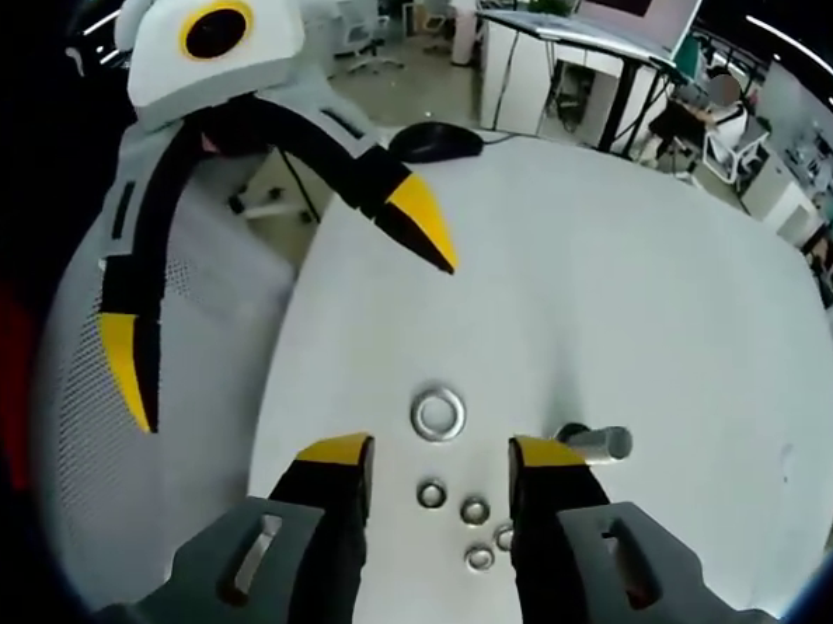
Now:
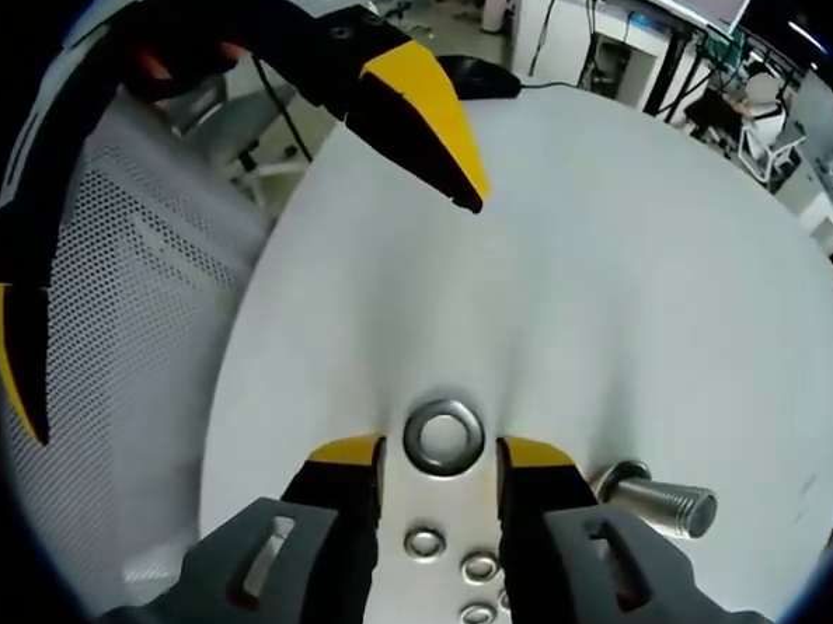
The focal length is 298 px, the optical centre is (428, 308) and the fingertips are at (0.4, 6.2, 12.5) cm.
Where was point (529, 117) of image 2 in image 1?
[493, 171]
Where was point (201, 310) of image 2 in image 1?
[244, 339]
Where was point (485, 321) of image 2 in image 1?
[462, 335]
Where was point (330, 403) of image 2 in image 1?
[352, 398]
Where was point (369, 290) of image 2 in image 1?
[376, 318]
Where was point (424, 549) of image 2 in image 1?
[431, 501]
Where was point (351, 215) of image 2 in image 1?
[358, 265]
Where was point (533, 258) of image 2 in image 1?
[497, 288]
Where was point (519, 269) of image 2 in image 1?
[487, 297]
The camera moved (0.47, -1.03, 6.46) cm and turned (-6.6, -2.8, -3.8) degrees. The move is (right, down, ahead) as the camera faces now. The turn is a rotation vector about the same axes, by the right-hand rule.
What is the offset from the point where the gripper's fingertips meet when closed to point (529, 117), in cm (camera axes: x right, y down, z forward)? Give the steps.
Same point in image 1: (493, 171)
Lens distortion: too large to triangulate
Estimated depth: about 21.3 cm
Right of the camera: about 8.9 cm
Down from the camera: about -17.0 cm
From the fingertips = (right, down, depth) - fingertips = (8.9, -17.0, 21.3) - (0.4, 6.2, 12.5) = (8.5, -23.2, 8.8) cm
Would the fingertips close on that exact spot? no
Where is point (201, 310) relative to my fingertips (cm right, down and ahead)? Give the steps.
Same point in image 1: (244, 339)
Lens distortion: too large to triangulate
Estimated depth: about 14.2 cm
Right of the camera: about -13.8 cm
Down from the camera: about 0.1 cm
From the fingertips = (right, down, depth) - fingertips = (-13.8, 0.1, 14.2) - (0.4, 6.2, 12.5) = (-14.2, -6.1, 1.7) cm
Would the fingertips close on that exact spot? no
